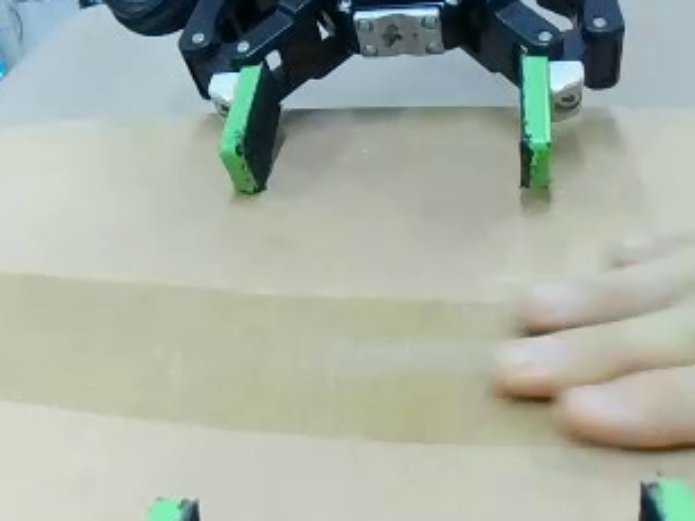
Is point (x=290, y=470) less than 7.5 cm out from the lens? no
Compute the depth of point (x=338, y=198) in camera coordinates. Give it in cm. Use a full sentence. Point (x=338, y=198) is at a depth of 26.2 cm.
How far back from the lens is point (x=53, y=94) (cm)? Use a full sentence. Point (x=53, y=94) is at a depth of 59.6 cm.
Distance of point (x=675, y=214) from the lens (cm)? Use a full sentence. The scene depth at point (x=675, y=214) is 23.9 cm.
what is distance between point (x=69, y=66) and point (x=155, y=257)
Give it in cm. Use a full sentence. The Euclidean distance from point (x=69, y=66) to point (x=155, y=257) measures 45.7 cm.
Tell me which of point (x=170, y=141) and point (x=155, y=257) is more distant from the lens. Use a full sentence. Between point (x=170, y=141) and point (x=155, y=257), the one lying at greater depth is point (x=170, y=141).
